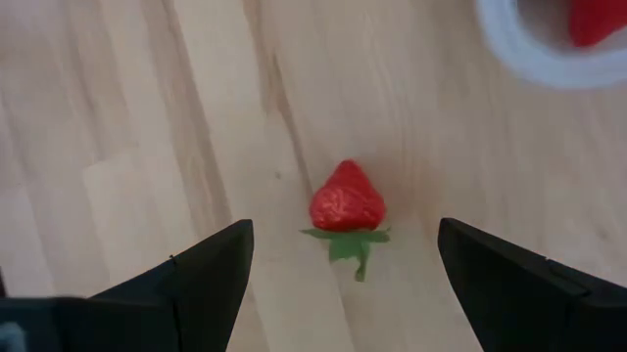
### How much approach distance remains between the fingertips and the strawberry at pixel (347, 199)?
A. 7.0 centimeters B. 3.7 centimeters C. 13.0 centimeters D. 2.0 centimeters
D

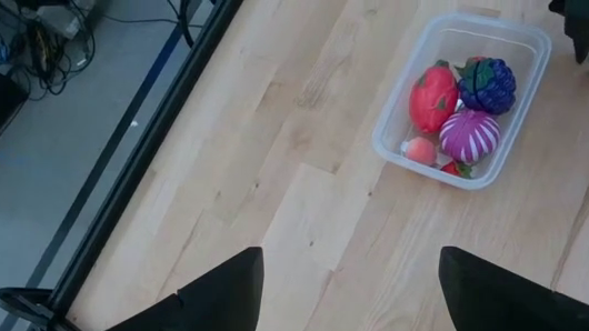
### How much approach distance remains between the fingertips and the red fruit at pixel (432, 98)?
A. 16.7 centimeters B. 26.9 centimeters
B

